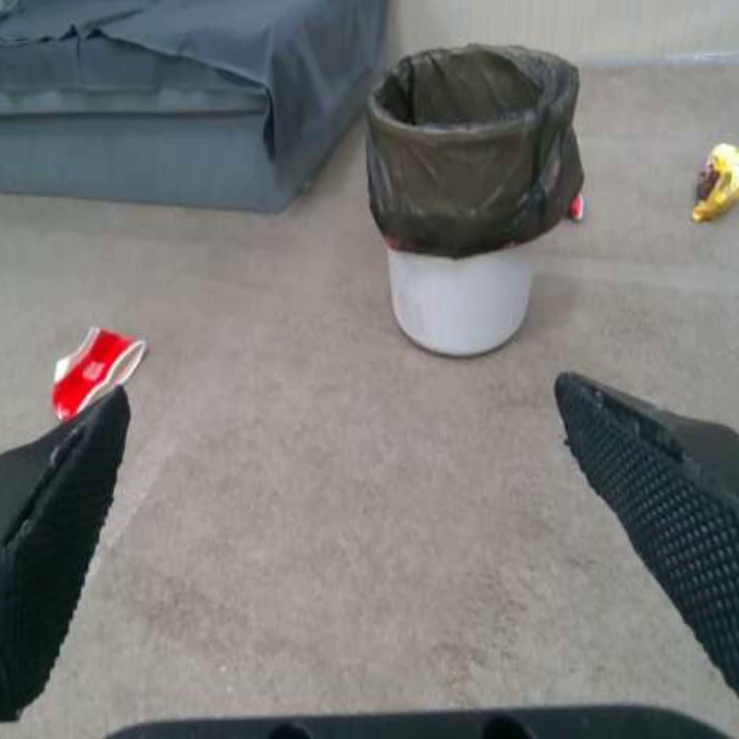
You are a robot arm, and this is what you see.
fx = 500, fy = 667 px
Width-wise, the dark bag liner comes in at 248 millimetres.
